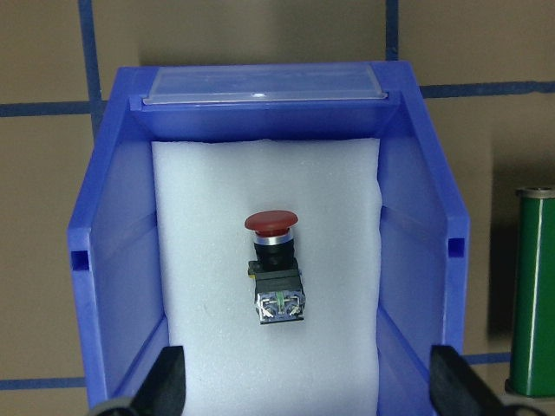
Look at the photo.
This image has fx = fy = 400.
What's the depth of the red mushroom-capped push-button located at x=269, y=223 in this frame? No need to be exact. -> The depth is 28 cm.
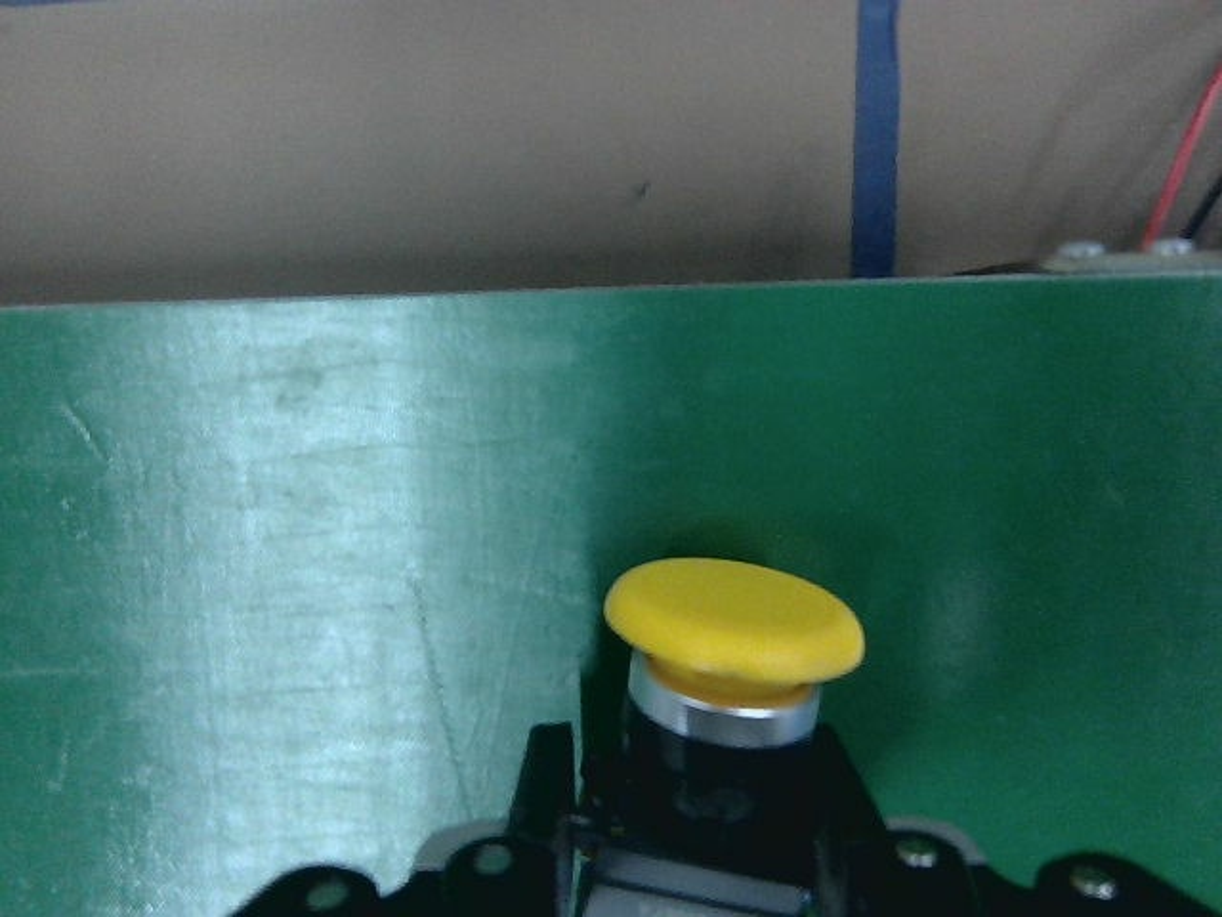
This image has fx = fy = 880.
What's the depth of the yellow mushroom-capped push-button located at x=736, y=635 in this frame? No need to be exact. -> The depth is 14 cm.
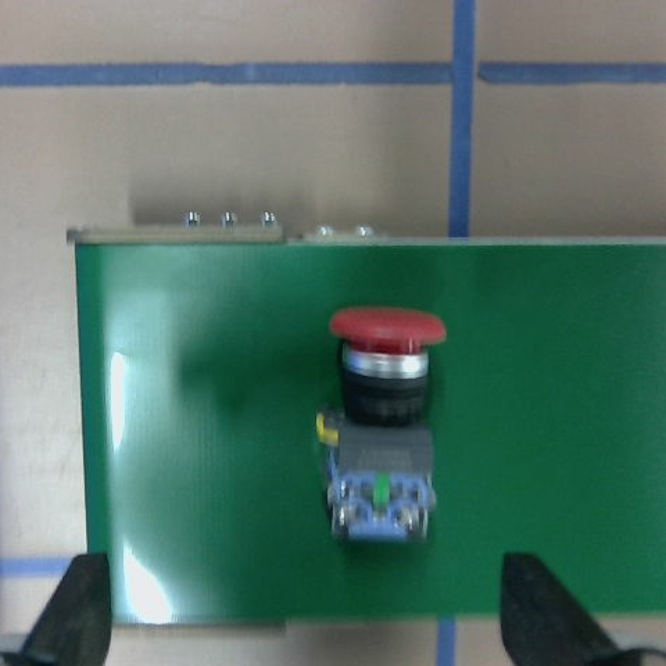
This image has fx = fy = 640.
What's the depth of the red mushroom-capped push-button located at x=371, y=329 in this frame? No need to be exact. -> The depth is 23 cm.
